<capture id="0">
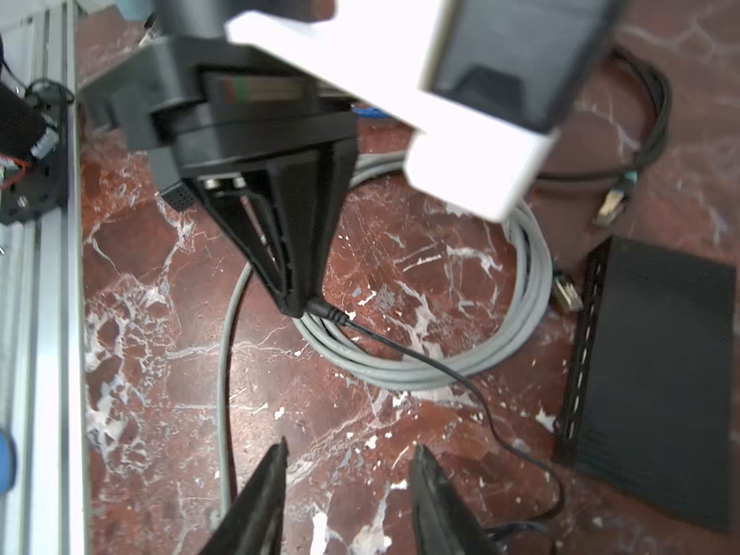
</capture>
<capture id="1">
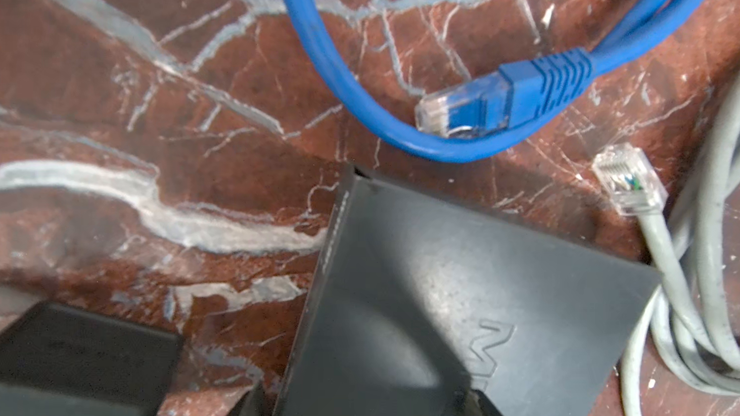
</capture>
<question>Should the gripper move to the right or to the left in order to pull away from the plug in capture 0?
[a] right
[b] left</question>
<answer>[b] left</answer>
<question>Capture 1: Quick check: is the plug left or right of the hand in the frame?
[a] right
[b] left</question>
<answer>[a] right</answer>
